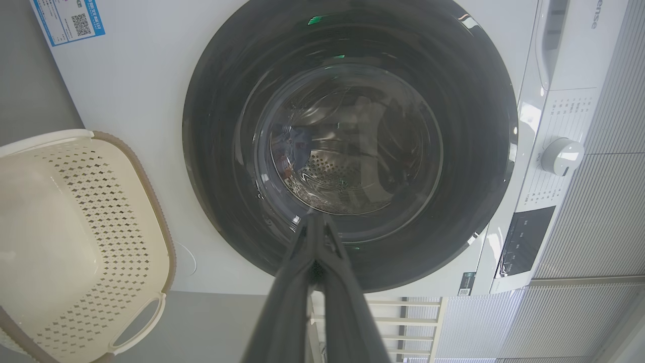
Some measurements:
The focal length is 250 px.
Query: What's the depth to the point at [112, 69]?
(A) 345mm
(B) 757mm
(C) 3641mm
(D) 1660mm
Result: (A) 345mm
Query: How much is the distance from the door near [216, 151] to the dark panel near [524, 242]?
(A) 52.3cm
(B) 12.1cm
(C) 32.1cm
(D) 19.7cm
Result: (A) 52.3cm
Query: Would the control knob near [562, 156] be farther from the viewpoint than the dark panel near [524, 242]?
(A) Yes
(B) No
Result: (B) No
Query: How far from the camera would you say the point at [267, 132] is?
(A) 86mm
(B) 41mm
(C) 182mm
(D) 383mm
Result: (D) 383mm
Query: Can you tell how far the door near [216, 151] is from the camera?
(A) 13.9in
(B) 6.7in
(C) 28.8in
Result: (A) 13.9in
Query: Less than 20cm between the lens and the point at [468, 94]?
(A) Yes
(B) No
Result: (B) No
